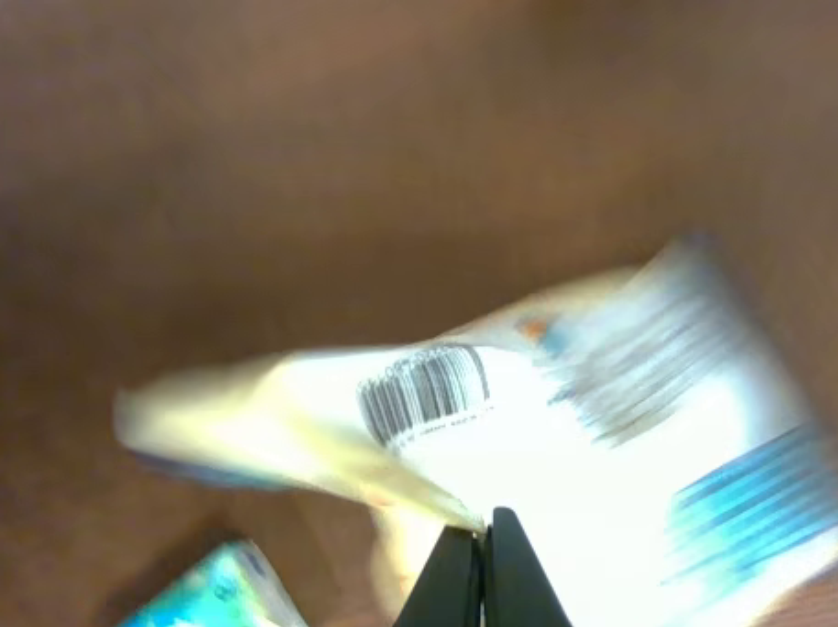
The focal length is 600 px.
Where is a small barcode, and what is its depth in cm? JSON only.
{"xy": [433, 385], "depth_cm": 25.7}
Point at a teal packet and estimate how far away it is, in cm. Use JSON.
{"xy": [224, 615], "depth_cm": 22.5}
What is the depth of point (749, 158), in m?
0.259
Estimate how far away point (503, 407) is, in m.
0.250
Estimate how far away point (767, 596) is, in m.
0.221
